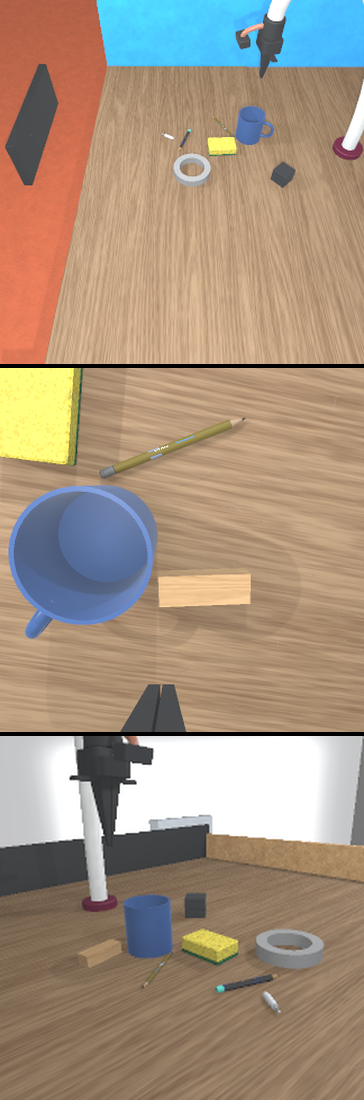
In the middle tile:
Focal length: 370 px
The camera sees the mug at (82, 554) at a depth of 31.1cm.
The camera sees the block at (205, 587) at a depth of 30.1cm.
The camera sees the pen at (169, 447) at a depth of 29.4cm.
